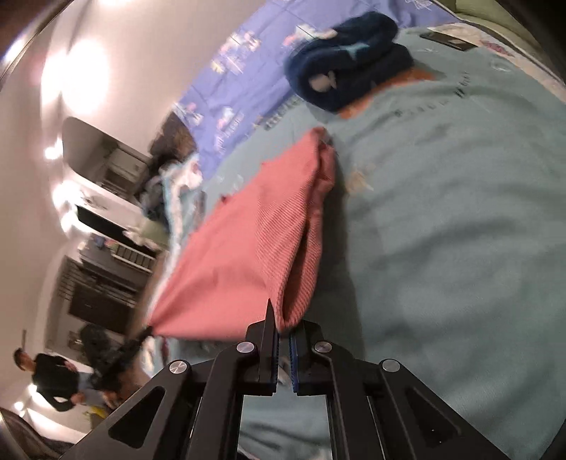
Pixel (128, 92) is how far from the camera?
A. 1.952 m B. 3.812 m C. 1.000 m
C. 1.000 m
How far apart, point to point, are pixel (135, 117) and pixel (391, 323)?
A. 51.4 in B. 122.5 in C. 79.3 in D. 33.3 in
C. 79.3 in
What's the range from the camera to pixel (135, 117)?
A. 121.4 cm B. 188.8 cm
A. 121.4 cm
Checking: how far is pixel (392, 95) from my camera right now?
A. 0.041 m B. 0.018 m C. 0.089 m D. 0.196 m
D. 0.196 m
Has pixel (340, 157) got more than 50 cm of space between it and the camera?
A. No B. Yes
A. No
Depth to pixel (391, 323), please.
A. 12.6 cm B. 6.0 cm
A. 12.6 cm
